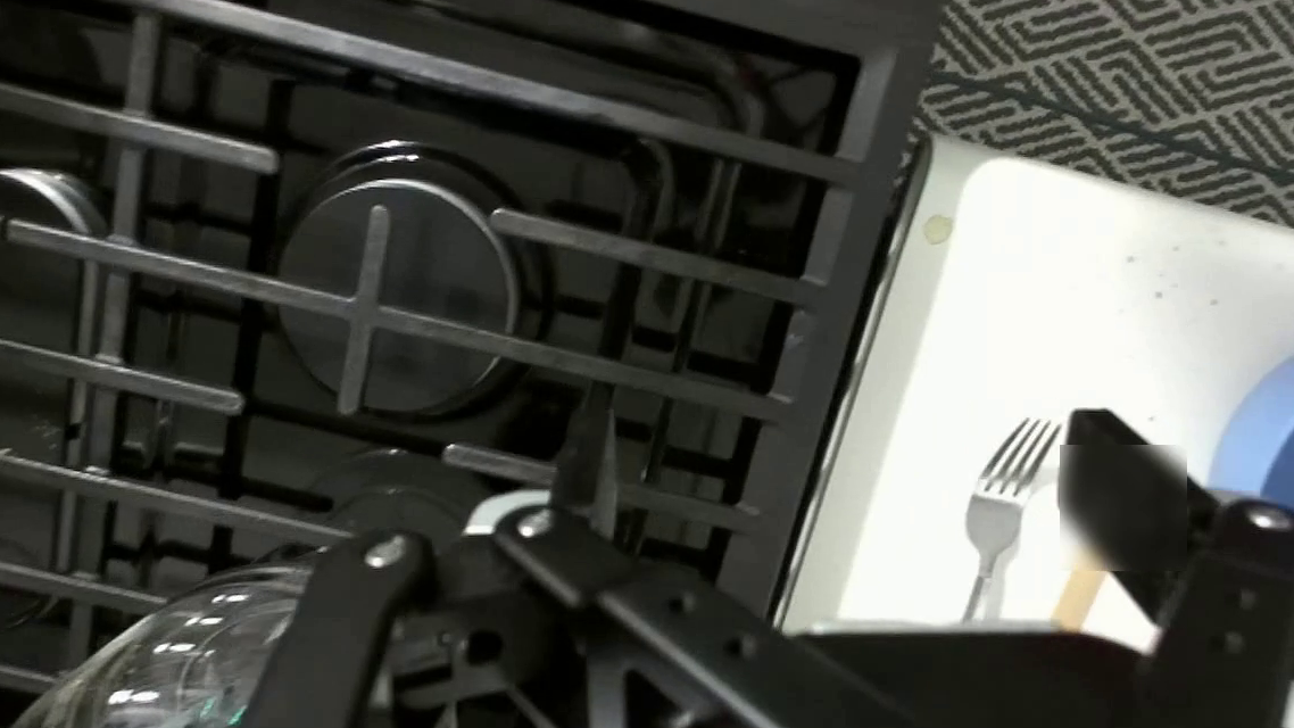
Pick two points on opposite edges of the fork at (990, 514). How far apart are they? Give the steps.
True size ~ 2.6 cm
Endpoints: (968, 505), (1019, 526)
Apparent size = sqrt((1019 - 968)**2 + (526 - 505)**2) = 55 px
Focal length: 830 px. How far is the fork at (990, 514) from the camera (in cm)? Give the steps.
Distance = focal length * true size / apparent size = 830 * 2.6 / 55 = 39.2 cm
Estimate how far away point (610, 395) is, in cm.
38.8
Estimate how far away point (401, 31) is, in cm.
35.7
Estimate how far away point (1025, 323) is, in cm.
37.6
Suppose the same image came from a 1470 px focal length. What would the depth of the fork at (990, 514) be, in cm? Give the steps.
Distance = focal length * true size / apparent size = 1470 * 2.6 / 55 = 69.5 cm
